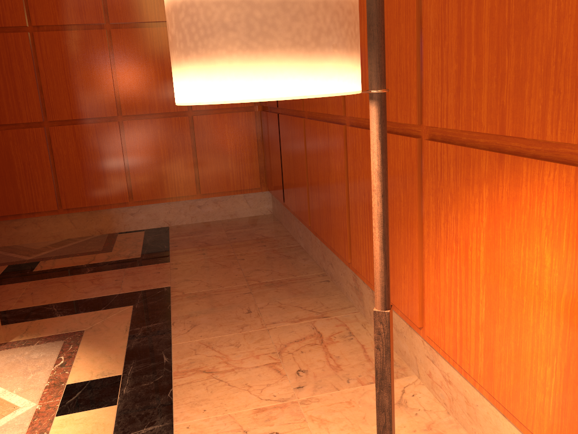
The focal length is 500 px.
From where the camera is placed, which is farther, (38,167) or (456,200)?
(38,167)

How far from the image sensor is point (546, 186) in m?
1.21

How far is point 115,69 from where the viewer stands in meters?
4.47

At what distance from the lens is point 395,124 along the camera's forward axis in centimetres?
203

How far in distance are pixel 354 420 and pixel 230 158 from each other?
329 cm

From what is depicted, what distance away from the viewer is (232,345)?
2529 mm

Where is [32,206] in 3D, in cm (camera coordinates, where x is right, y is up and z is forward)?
(-232, -9, 451)

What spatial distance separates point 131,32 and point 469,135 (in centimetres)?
370

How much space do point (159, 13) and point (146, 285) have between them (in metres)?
2.46

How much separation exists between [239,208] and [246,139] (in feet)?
2.27

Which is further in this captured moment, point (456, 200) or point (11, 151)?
point (11, 151)

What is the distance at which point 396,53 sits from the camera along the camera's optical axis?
1.90m

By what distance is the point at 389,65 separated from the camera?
1.97m

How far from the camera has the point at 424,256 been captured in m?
1.87

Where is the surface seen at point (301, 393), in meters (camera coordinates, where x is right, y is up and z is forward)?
(0.05, -0.82, 2.10)

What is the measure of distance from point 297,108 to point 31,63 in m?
2.48

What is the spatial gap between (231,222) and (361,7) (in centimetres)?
303

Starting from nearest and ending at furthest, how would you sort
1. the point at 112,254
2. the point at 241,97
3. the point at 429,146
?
the point at 241,97, the point at 429,146, the point at 112,254

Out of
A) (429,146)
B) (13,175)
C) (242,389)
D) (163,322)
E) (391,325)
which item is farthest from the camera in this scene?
(13,175)

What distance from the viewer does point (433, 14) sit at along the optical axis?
63.9 inches

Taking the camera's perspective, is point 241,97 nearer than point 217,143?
Yes

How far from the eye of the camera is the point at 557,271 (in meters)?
1.21

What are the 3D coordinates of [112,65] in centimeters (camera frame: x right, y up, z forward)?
(-158, 117, 446)
